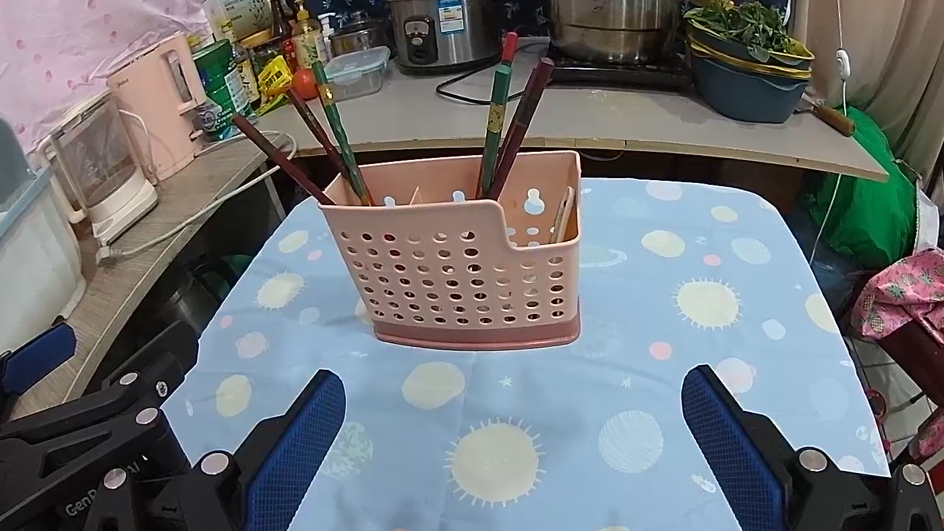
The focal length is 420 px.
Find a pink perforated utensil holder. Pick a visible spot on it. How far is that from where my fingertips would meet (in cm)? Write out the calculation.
Where the fingertips would meet: at (518, 373), depth ~ 12.9 cm
Pink perforated utensil holder: at (446, 271), depth ~ 29.9 cm
Forward = object depth - fingertip depth = 29.9 - 12.9 = 17.0 cm
Right of the fingertips ~ -5.1 cm
Down from the fingertips ~ -2.7 cm
Total distance = sqrt(forward**2 + right**2 + down**2) = sqrt(17.0**2 + (-5.1)**2 + (-2.7)**2) = 18.0 cm
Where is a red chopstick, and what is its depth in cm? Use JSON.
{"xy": [240, 122], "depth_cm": 21.5}
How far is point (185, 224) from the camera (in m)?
0.43
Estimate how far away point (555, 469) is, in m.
0.26
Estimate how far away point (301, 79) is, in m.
0.80
